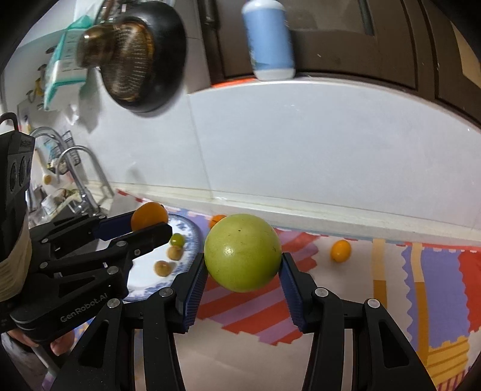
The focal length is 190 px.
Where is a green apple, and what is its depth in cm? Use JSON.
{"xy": [243, 252], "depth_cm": 9.7}
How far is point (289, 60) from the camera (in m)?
0.18
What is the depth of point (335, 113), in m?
0.19
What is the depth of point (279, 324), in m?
0.20
